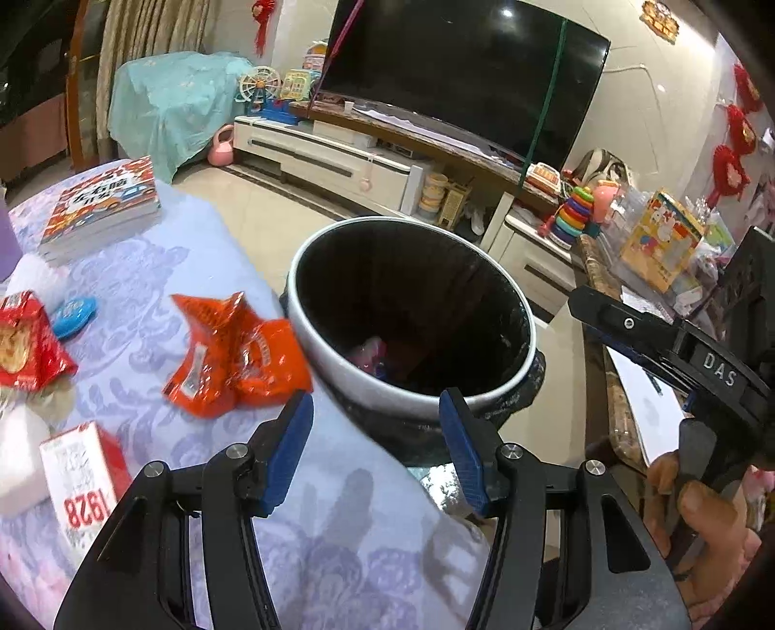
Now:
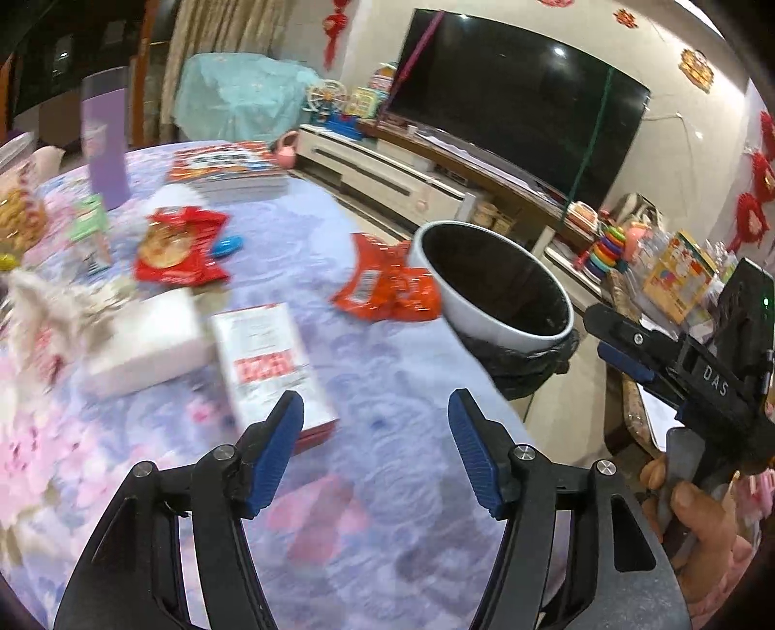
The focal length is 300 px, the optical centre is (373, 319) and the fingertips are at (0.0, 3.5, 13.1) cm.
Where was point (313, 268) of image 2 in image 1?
[153, 338]
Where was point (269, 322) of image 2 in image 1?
[84, 450]
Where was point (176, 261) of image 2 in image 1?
[22, 363]
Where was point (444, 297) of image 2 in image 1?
[320, 356]
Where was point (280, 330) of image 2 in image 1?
[93, 462]
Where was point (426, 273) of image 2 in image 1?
[291, 325]
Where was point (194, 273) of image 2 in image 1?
[34, 377]
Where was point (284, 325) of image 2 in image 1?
[96, 454]
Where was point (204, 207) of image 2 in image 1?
[41, 286]
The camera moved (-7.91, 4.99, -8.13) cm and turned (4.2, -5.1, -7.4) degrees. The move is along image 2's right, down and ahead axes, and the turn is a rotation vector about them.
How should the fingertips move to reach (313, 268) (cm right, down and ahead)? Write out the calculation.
In image 1: (153, 338)
Lens distortion: too large to triangulate
Estimated depth ≈ 25.5 cm
Right of the camera = (x − centre x) × depth / focal length = (313 − 373) × 25.5 / 300 = -5.1 cm
Down from the camera = (y − centre y) × depth / focal length = (268 − 319) × 25.5 / 300 = -4.3 cm
From the fingertips = (right, down, depth) − fingertips = (-5.1, -4.3, 25.5) − (0.0, 3.5, 13.1) = (-5.1, -7.8, 12.4) cm
Between the fingers? no
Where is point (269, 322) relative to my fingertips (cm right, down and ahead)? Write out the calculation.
In image 1: (84, 450)
Lens distortion: too large to triangulate
Estimated depth ≈ 17.0 cm
Right of the camera ≈ -6.1 cm
Down from the camera ≈ 0.2 cm
From the fingertips = (right, down, depth) − fingertips = (-6.1, 0.2, 17.0) − (0.0, 3.5, 13.1) = (-6.1, -3.3, 3.9) cm
Between the fingers? no
